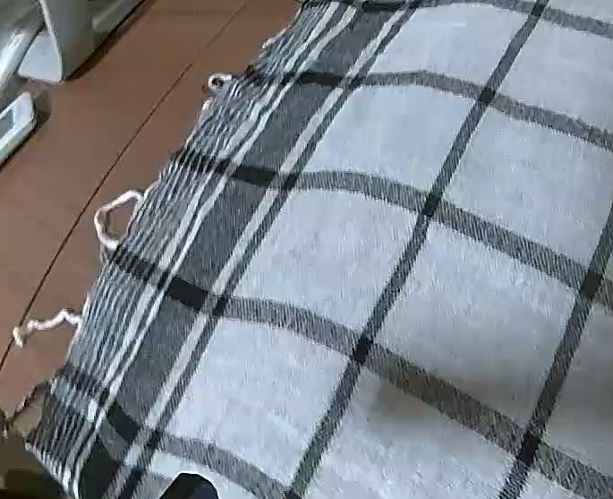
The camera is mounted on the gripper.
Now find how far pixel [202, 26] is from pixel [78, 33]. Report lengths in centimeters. Somewhere around 9.6 cm.
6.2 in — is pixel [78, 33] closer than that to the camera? no
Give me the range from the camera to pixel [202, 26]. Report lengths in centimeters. Looks like 32.1 cm.
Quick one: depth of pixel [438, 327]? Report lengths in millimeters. About 162 mm.
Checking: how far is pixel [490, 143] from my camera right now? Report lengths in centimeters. 18.5 cm or so.
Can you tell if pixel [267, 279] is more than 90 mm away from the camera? yes
